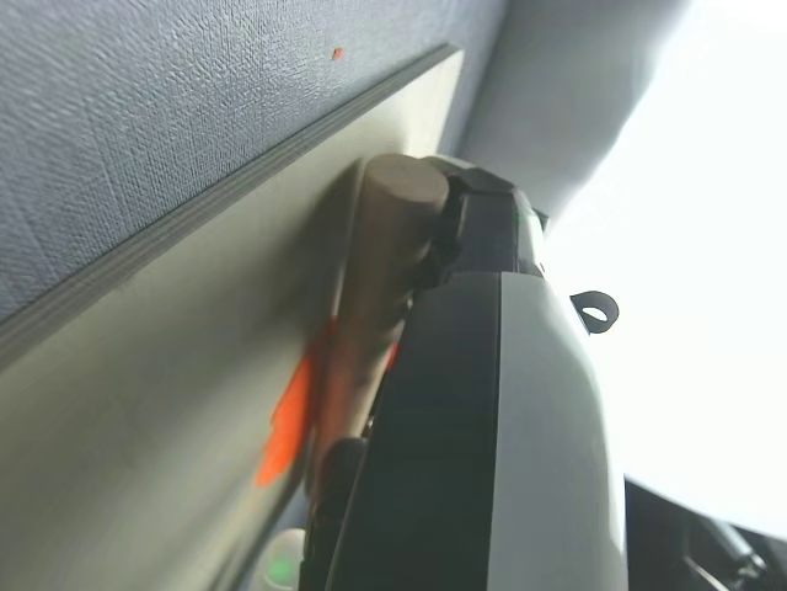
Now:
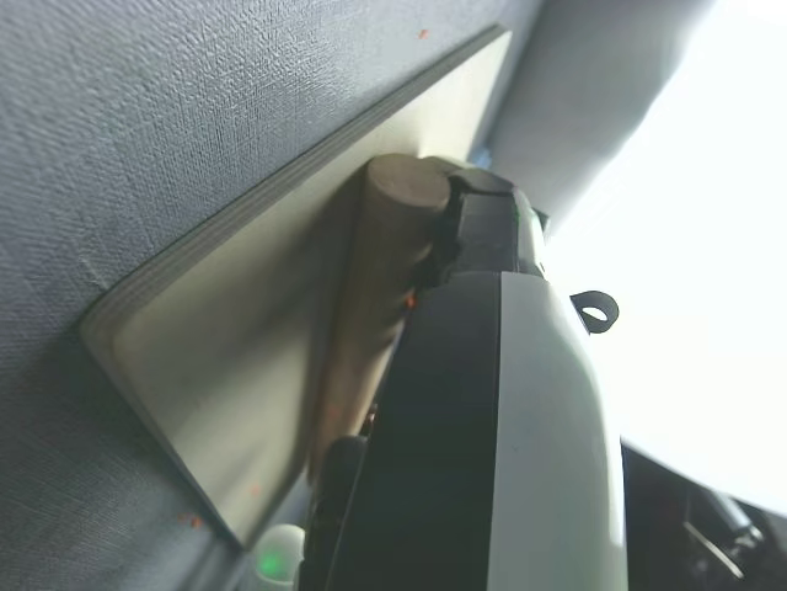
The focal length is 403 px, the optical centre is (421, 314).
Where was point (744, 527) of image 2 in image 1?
[746, 556]
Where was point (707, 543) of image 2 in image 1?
[709, 577]
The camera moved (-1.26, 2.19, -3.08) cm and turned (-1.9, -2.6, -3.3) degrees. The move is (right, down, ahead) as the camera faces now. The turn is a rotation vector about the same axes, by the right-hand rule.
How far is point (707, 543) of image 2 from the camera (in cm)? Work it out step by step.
In image 1: (709, 577)
Lens distortion: small
Without the rotation = (709, 577) rotated by (1.9, 2.6, 3.3) degrees = (715, 583)
Disparity in y = 583 - 543 = 40 px
Pixels from centre = 583 - 314 = 269 px
Depth = (focal length · move down - pixels from centre · move ahead) / disparity = (403 · 2.19 - 269 · (-3.08)) / 40 = (882.57 - (-828.52)) / 40 = 1711.09 / 40 = 42.8 cm
